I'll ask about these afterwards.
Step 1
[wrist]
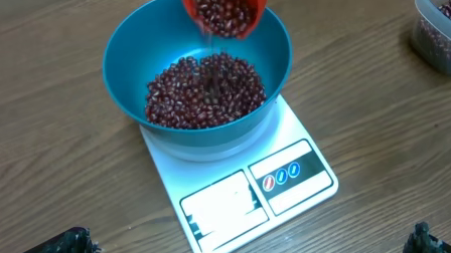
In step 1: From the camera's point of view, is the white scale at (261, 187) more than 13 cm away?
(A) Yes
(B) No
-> (A)
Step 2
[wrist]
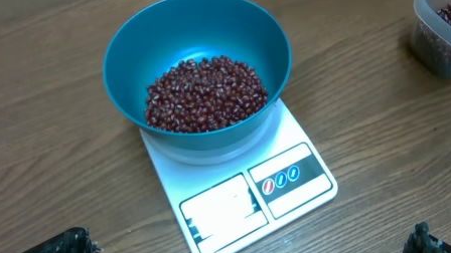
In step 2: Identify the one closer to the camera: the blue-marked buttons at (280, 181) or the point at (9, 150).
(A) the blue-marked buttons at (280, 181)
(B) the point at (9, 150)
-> (A)
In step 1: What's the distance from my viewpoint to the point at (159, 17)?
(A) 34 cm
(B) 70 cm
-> (A)
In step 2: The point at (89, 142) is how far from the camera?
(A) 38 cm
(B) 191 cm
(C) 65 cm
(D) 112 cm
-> (A)
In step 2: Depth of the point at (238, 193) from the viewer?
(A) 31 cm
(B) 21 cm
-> (A)
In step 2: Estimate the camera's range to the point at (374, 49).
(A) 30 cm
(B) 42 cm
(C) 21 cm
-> (B)
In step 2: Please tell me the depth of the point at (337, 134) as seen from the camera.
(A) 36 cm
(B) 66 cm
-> (A)
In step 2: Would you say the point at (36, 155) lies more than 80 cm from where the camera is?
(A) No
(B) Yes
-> (A)
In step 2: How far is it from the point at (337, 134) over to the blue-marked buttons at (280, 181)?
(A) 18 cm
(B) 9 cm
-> (B)
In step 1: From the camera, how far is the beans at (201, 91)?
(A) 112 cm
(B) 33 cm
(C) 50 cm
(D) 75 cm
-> (B)
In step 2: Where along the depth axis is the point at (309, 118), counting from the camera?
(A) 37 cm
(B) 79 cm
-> (A)
